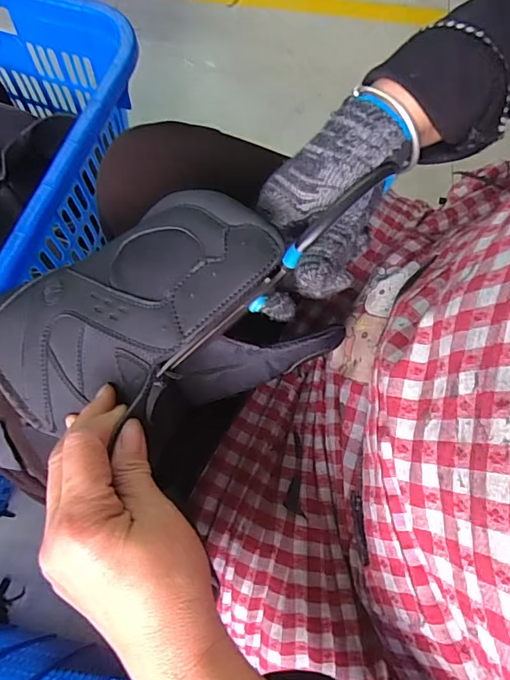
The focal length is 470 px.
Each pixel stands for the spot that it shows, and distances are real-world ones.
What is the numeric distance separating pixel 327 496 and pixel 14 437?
0.25m

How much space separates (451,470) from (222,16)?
4.240 ft

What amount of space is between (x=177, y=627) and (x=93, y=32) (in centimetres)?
69.5

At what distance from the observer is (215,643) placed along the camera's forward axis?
21.6cm

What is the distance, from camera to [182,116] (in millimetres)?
1059

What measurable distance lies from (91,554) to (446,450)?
16.2cm

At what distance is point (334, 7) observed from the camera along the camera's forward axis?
114.2cm

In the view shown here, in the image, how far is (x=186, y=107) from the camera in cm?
104.9

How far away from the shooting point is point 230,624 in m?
0.33

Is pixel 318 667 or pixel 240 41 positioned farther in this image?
pixel 240 41

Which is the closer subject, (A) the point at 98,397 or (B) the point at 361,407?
(A) the point at 98,397

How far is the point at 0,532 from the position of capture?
74.4 cm

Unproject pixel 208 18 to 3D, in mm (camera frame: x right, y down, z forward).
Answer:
(-116, -787, 1145)

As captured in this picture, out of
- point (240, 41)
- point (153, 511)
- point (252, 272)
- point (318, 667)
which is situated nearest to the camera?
point (153, 511)

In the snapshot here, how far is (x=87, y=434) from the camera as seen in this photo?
243 mm

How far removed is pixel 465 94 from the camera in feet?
0.92

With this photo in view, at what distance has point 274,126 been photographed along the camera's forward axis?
109.6 cm

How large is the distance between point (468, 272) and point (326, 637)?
0.24 m

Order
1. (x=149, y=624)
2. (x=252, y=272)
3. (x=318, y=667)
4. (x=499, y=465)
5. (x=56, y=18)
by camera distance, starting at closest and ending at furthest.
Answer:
(x=499, y=465) → (x=149, y=624) → (x=252, y=272) → (x=318, y=667) → (x=56, y=18)

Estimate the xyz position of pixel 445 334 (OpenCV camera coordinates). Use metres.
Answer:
(0.082, -0.002, 0.204)

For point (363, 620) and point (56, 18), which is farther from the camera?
point (56, 18)

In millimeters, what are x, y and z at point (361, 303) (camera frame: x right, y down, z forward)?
(79, -27, 347)
